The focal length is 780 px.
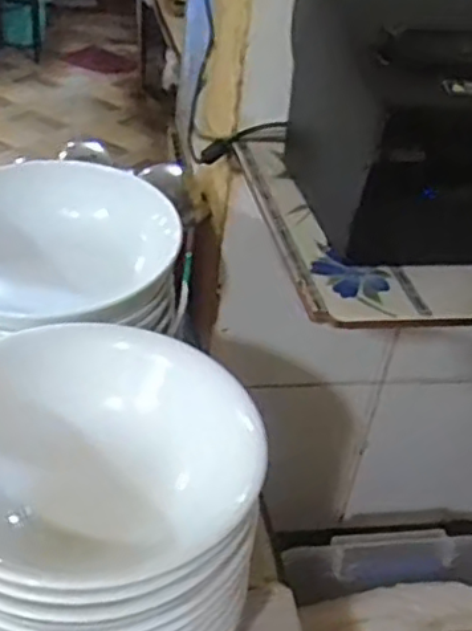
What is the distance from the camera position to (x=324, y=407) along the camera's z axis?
827 millimetres

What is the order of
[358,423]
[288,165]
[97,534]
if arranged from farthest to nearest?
[358,423] → [288,165] → [97,534]

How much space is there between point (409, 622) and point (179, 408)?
1.409 feet

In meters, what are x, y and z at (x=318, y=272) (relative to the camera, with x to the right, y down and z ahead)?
(0.053, -0.027, 0.505)

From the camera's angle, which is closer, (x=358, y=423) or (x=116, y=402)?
(x=116, y=402)

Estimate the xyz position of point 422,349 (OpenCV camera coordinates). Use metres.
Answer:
(0.201, 0.038, 0.852)

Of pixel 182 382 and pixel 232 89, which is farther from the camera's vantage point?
pixel 232 89

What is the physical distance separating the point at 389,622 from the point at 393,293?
16.29 inches

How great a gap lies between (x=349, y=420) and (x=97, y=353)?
45.9 cm

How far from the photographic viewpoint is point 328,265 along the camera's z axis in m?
0.513

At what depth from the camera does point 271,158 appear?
638 millimetres

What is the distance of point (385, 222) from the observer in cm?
49.2

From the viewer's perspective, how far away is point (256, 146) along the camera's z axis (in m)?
0.648

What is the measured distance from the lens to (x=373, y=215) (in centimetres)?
48.4

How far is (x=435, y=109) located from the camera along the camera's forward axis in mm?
453

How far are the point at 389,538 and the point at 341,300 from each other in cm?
42.9

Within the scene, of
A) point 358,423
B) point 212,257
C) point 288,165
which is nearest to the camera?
point 288,165

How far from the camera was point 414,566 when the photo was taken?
803 millimetres

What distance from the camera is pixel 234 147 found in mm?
651

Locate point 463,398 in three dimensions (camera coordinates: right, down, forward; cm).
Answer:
(29.7, 11.0, 102.7)

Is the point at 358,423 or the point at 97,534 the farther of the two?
the point at 358,423

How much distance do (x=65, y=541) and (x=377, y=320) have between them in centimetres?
22.1

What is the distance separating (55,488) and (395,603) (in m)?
0.453
